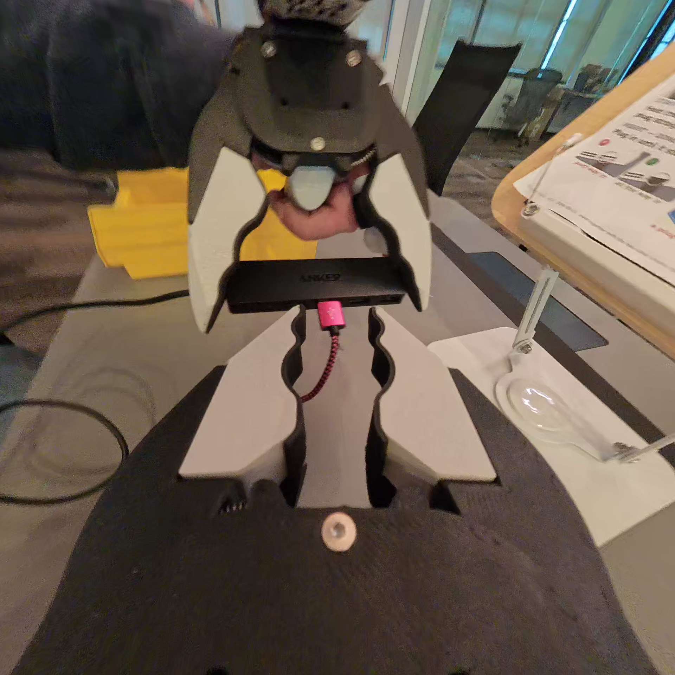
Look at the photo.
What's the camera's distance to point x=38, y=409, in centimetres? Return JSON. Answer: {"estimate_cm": 25.7}
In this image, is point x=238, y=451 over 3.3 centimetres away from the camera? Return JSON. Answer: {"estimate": true}
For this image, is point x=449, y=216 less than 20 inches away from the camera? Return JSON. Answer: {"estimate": false}
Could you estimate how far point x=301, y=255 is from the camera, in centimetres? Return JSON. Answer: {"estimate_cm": 44.5}
